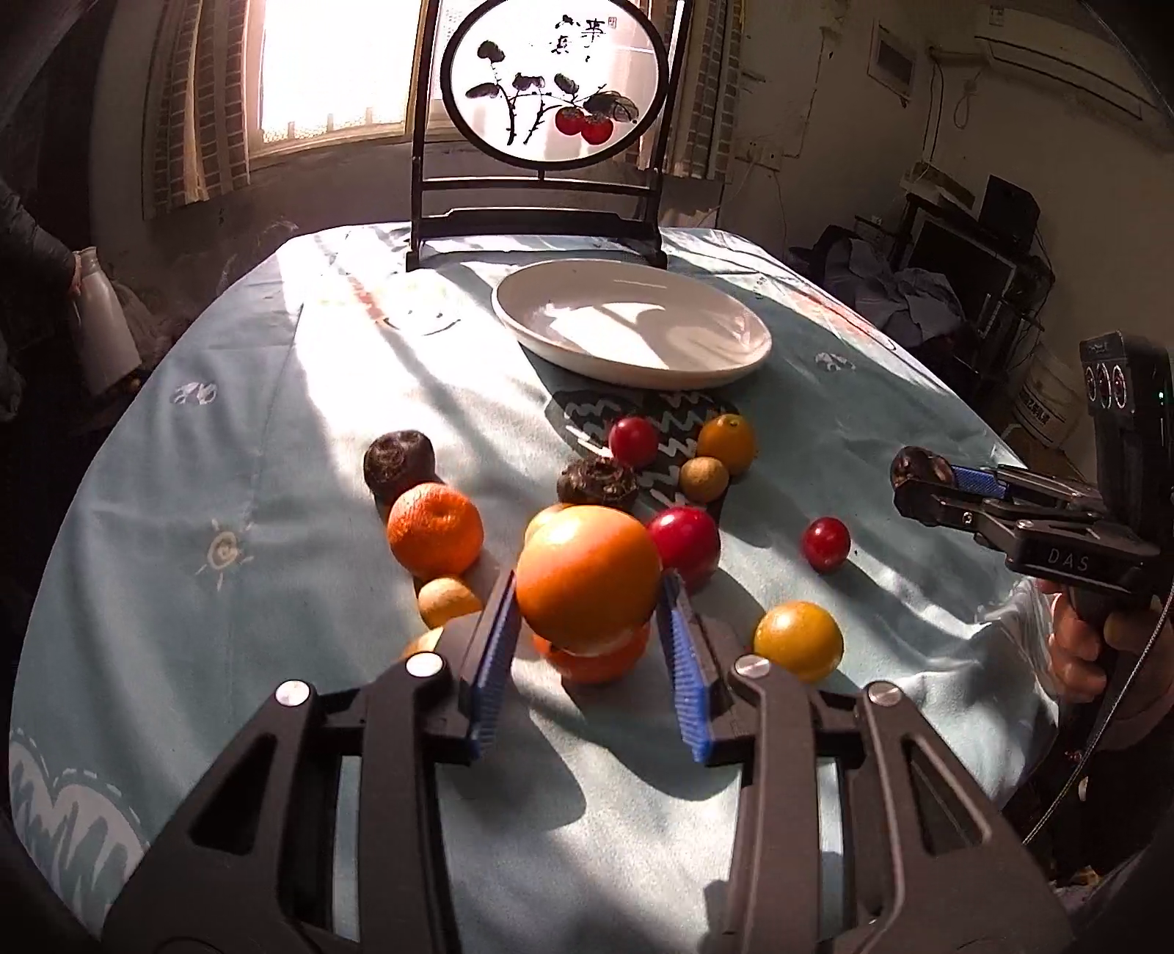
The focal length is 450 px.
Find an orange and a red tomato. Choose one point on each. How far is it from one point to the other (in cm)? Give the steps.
Orange: pixel (434, 525), depth ≈ 18.5 cm
Red tomato: pixel (633, 442), depth ≈ 26.5 cm
Difference in the image plane ≈ 10.1 cm
Depth difference = 26.5 - 18.5 = 8.0 cm
Total distance = √(difference in the image plane² + depth difference²) = √(10.1² + 8.0²) = 12.9 cm
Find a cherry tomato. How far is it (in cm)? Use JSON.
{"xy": [825, 541], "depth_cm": 22.1}
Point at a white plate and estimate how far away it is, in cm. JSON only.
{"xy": [617, 323], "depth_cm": 41.6}
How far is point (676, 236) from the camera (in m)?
0.753
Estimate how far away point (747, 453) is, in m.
0.264
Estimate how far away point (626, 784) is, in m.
0.137
